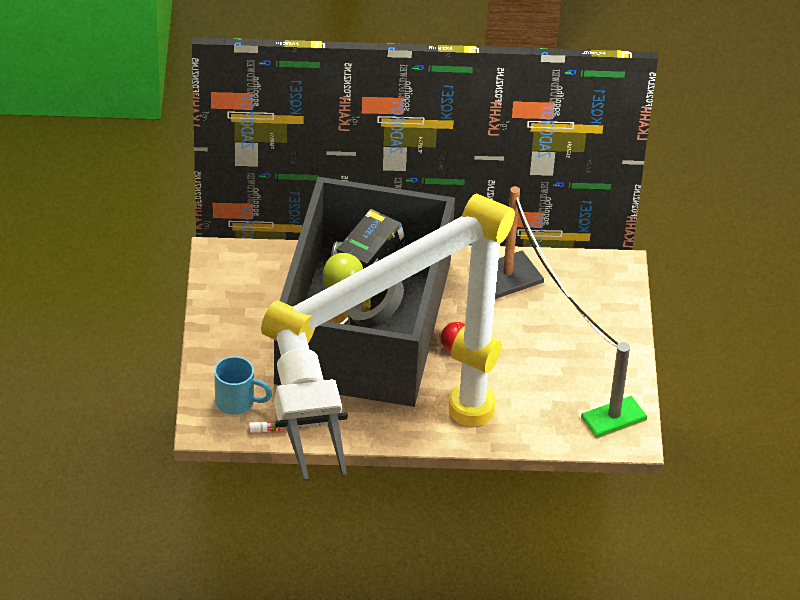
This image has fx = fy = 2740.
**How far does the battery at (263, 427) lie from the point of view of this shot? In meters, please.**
4.86 meters.

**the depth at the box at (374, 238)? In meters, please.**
The camera is 5.03 meters from the box at (374, 238).

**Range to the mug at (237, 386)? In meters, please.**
Maybe 4.85 meters.

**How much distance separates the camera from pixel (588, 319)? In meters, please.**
Around 4.89 meters.

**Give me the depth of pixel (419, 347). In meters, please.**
4.85 meters.

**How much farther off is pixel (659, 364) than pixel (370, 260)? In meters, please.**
About 1.06 meters further away.

